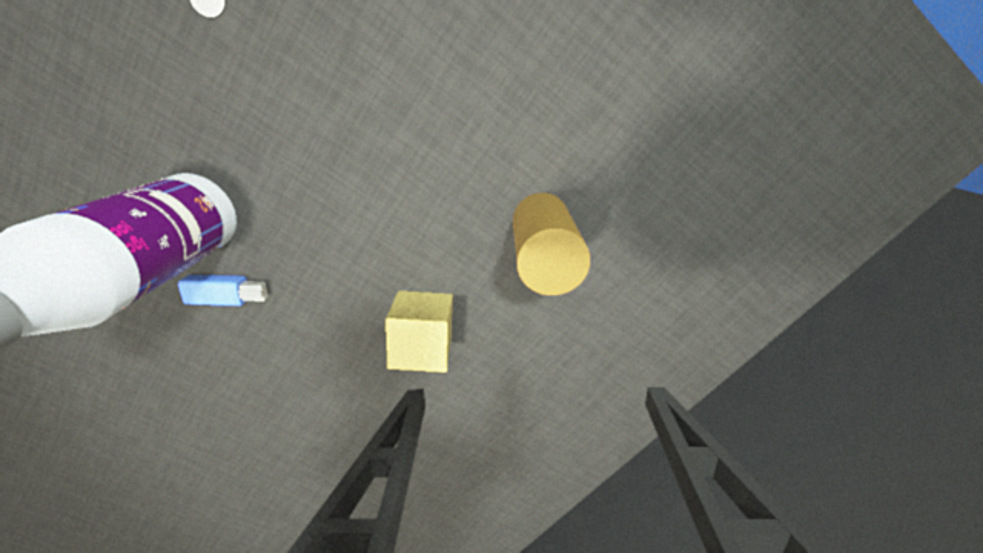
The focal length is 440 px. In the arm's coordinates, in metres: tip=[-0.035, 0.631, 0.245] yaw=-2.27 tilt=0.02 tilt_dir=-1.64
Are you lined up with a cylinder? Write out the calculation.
Cylinder: at (549, 245)
Going straight down, the gripper lands at: (512, 210)
Error right in the picture ≈ 0.016 m
Error up in the picture ≈ 0.003 m
Picture right, in the arm's axes = (cos(yaw), sin(yaw)) = (cos(-2.27), sin(-2.27)) = (-0.644, -0.765)
Picture up, in the arm's axes = (-sin(yaw), cos(yaw)) = (0.765, -0.644)
Move = error right × picture right + error up × picture up = 0.016 × (-0.644, -0.765) + 0.003 × (0.765, -0.644) = (-0.008, -0.014) m
New position = tip + move = (-0.035, 0.631) + (-0.008, -0.014) = (-0.043, 0.617) m
Distance to move = √((-0.008)² + (-0.014)²) = 0.016 m
Lined up (within 0.02 m)? 0.016 < 0.02, so yes
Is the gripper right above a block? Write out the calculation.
Block: at (420, 331)
Going straight down, the gripper lands at: (512, 210)
Error right in the picture ≈ -0.061 m
Error up in the picture ≈ -0.067 m
Picture right, in the arm's axes = (cos(yaw), sin(yaw)) = (cos(-2.27), sin(-2.27)) = (-0.644, -0.765)
Picture up, in the arm's axes = (-sin(yaw), cos(yaw)) = (0.765, -0.644)
Move = error right × picture right + error up × picture up = -0.061 × (-0.644, -0.765) + (-0.067) × (0.765, -0.644) = (-0.012, 0.090) m
New position = tip + move = (-0.035, 0.631) + (-0.012, 0.090) = (-0.047, 0.721) m
Distance to move = √((-0.012)² + 0.090²) = 0.091 m
Lined up (within 0.02 m)? 0.091 ≥ 0.02, so no
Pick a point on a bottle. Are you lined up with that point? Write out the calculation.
Bottle: at (106, 254)
Going straight down, the gripper lands at: (512, 210)
Error right in the picture ≈ -0.186 m
Error up in the picture ≈ 0.012 m, ignoring height (the point only appears below the landing spot because of the viewpoint)
Picture right, in the arm's axes = (cos(yaw), sin(yaw)) = (cos(-2.27), sin(-2.27)) = (-0.644, -0.765)
Picture up, in the arm's axes = (-sin(yaw), cos(yaw)) = (0.765, -0.644)
Move = error right × picture right + error up × picture up = -0.186 × (-0.644, -0.765) + 0.012 × (0.765, -0.644) = (0.129, 0.135) m
New position = tip + move = (-0.035, 0.631) + (0.129, 0.135) = (0.094, 0.766) m
Distance to move = √(0.129² + 0.135²) = 0.187 m
Lined up (within 0.02 m)? 0.187 ≥ 0.02, so no
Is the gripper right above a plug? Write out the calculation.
Plug: at (221, 289)
Going straight down, the gripper lands at: (512, 210)
Error right in the picture ≈ -0.199 m
Error up in the picture ≈ -0.047 m
Picture right, in the arm's axes = (cos(yaw), sin(yaw)) = (cos(-2.27), sin(-2.27)) = (-0.644, -0.765)
Picture up, in the arm's axes = (-sin(yaw), cos(yaw)) = (0.765, -0.644)
Move = error right × picture right + error up × picture up = -0.199 × (-0.644, -0.765) + (-0.047) × (0.765, -0.644) = (0.092, 0.183) m
New position = tip + move = (-0.035, 0.631) + (0.092, 0.183) = (0.057, 0.814) m
Distance to move = √(0.092² + 0.183²) = 0.205 m
Lined up (within 0.02 m)? 0.205 ≥ 0.02, so no
